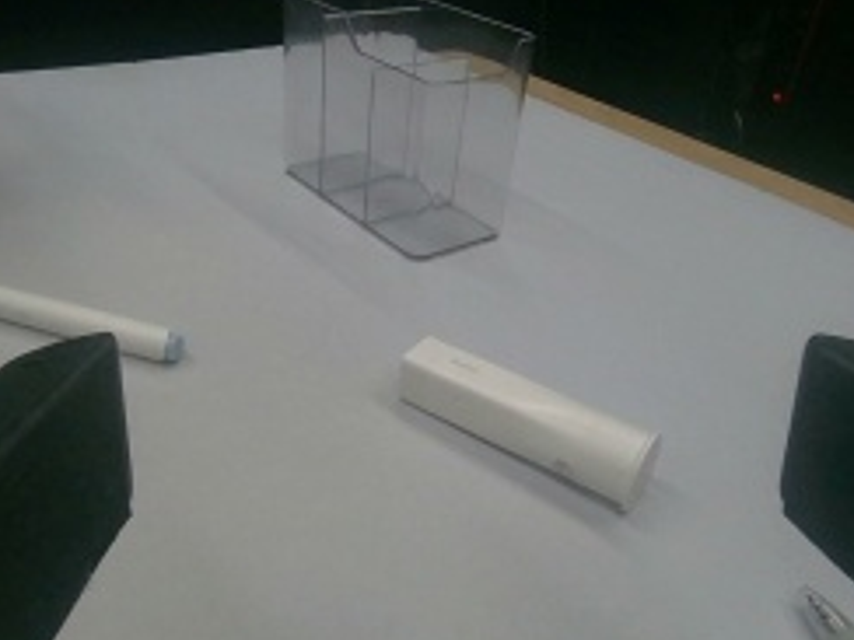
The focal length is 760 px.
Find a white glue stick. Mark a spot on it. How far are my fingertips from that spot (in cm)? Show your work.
Where the fingertips would meet: pixel (434, 362), depth: about 11.2 cm
White glue stick: pixel (526, 417), depth: about 24.5 cm
Forward = object depth - fingertip depth = 24.5 - 11.2 = 13.3 cm
Right of the fingertips: about 4.0 cm
Down from the fingertips: about 2.6 cm
Straight-line distance = sqrt(forward^2 + right^2 + down^2) = sqrt(13.3^2 + 4.0^2 + 2.6^2) = 14.1 cm
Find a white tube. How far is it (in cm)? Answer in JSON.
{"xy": [148, 344], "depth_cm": 27.9}
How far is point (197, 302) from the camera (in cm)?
32.1
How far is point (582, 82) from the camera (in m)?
1.72
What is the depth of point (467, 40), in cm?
37.1
